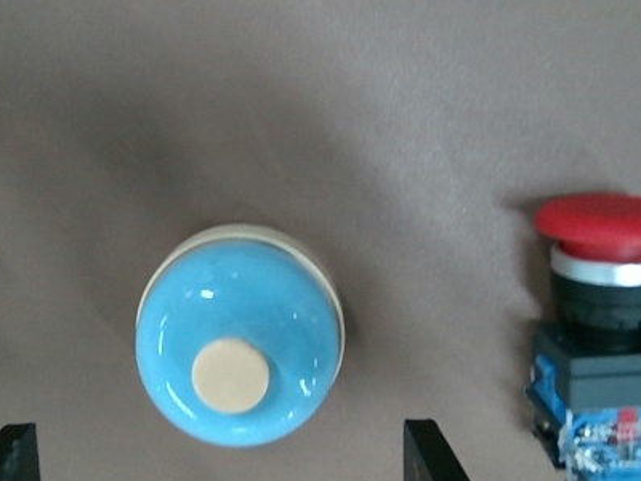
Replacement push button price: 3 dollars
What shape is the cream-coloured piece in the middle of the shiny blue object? It is round, like a small disc.
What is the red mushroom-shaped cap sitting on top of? The red cap is on top of a dark switch body with a silver-coloured collar.
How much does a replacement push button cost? 3 dollars
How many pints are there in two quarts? There are four pints in two quarts.
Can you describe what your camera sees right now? I see a shiny blue dome-like object with a cream-coloured centre and rim on a plain grey-brown surface. To the right is a push button with a red mushroom-shaped cap and a dark body, partly cut off by the edge of the view. Two dark gripper tips show at the bottom.
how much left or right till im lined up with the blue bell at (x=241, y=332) 0.006 metres right.
